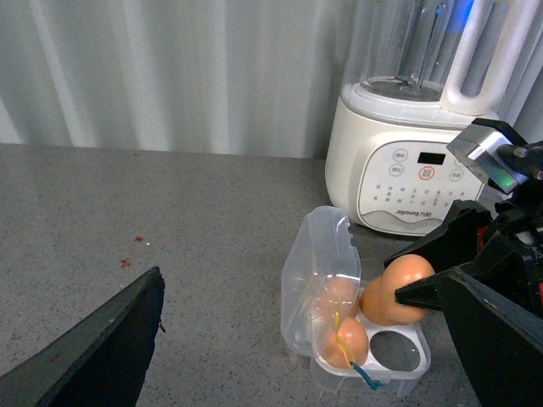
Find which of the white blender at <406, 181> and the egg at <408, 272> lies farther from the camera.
The white blender.
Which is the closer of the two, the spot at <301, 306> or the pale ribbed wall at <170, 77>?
The spot at <301, 306>.
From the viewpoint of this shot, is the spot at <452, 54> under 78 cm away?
Yes.
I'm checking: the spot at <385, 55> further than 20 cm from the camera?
Yes.
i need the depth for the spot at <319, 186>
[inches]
~24.1 in.
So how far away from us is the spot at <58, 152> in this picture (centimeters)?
~67.1 cm.
